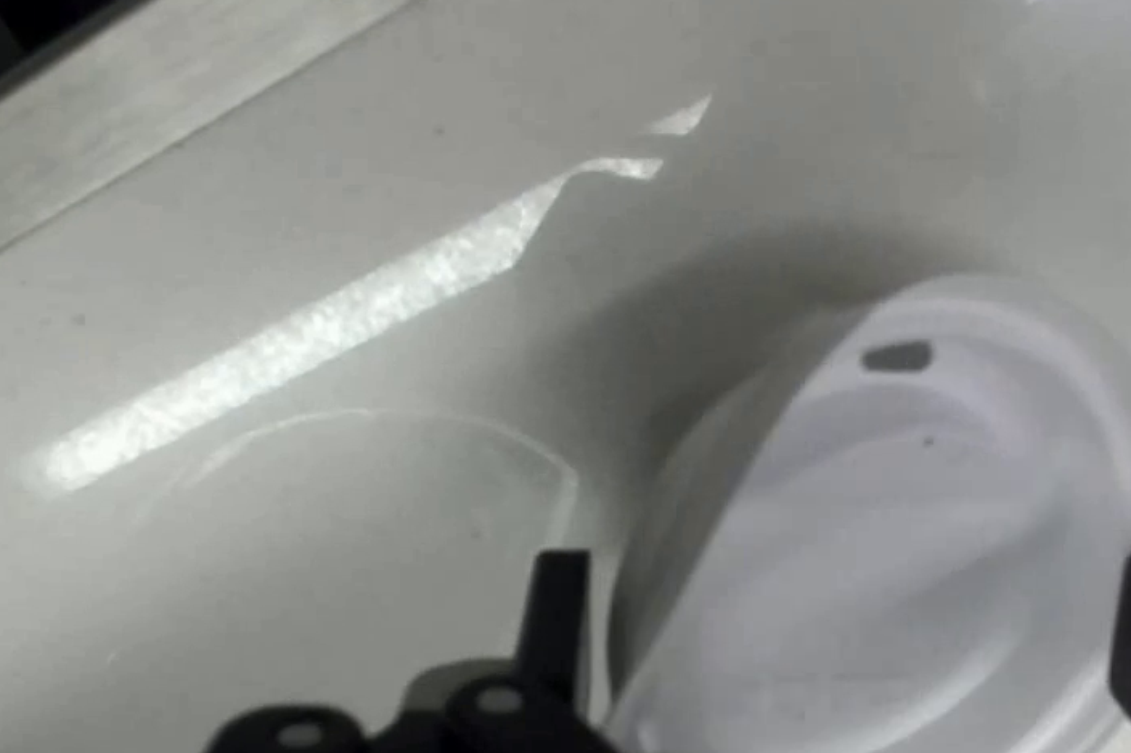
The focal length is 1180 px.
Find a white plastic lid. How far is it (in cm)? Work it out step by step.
Location: (898, 591)
Edge pixels: (691, 430), (1107, 691)
Span in pixels = sqrt((1107 - 691)^2 + (691 - 430)^2) = 491 px
Real span: about 7.1 cm
Distance from the camera = focal length * real span / span in pixels = 1180 * 7.1 / 491 = 17.1 cm
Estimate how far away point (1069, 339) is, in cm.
14.9
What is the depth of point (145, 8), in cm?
15.2
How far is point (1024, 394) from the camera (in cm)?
15.2
